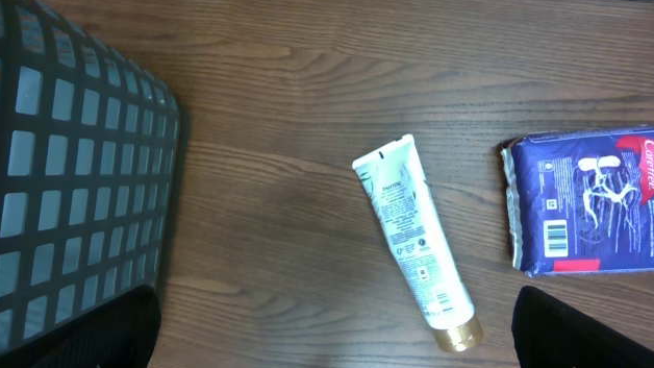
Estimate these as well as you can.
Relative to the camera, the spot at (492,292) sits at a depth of 14.1 inches.
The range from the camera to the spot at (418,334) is 14.6 inches.
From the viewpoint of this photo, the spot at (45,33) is 8.0 inches away.
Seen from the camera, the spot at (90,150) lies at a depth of 9.6 inches.
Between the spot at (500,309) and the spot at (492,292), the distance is 0.8 inches.
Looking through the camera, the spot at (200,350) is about 16.3 inches away.
